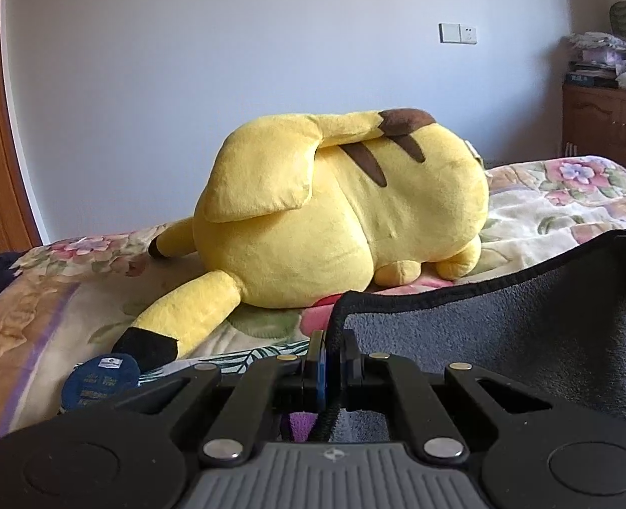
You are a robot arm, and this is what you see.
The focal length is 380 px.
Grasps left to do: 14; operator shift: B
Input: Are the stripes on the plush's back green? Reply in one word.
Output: Brown
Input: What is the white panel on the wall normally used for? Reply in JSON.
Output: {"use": "switching lights or supplying power"}
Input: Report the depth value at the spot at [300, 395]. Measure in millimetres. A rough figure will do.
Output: roughly 96 mm
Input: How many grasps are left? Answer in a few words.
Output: 14 grasps left
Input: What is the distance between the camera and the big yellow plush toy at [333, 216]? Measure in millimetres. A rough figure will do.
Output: roughly 408 mm
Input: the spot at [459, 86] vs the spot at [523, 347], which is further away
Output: the spot at [459, 86]
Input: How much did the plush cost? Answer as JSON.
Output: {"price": null, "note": "can't tell from the photo"}
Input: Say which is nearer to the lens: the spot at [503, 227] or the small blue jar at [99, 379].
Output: the small blue jar at [99, 379]
